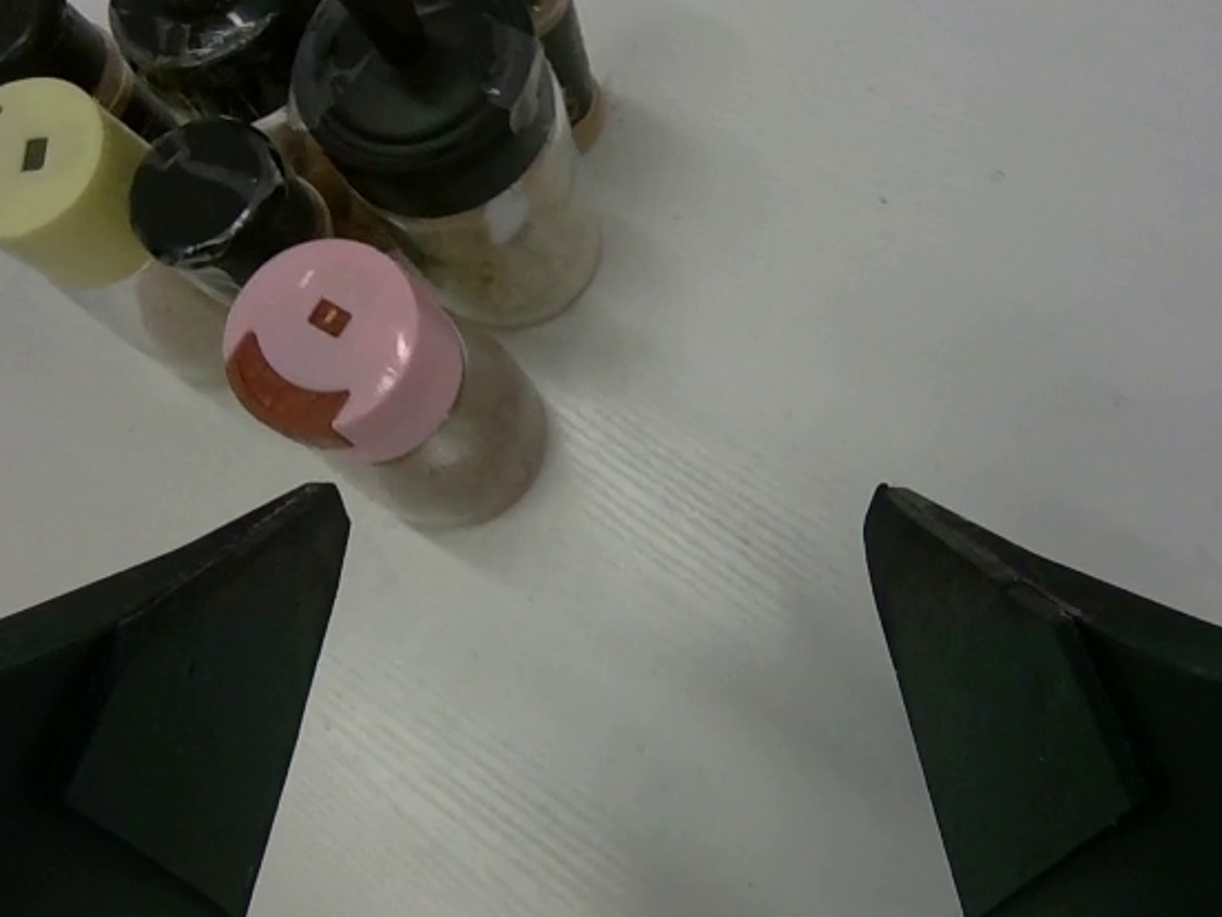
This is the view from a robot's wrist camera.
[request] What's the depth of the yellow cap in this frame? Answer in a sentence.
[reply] The depth of the yellow cap is 21.7 cm.
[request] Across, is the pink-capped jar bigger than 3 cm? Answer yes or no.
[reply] yes
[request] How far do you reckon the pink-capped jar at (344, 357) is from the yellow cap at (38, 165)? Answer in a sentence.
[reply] The estimated distance from the yellow cap at (38, 165) to the pink-capped jar at (344, 357) is 10.2 cm.
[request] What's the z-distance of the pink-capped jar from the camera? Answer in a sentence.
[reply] Looking through the camera, the pink-capped jar is about 19.1 cm away.
